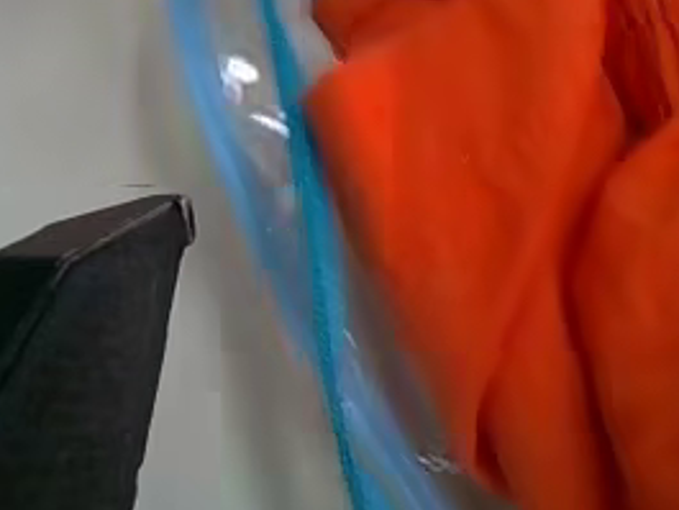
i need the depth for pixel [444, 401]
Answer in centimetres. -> Depth: 14.8cm.
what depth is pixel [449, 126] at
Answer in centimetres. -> I'd say 16.0cm.
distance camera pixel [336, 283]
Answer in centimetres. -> It's roughly 16.6cm from the lens.
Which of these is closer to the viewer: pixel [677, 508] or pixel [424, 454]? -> Pixel [677, 508] is nearer the lens.
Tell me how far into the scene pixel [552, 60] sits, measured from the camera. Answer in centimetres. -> 16.2cm or so.
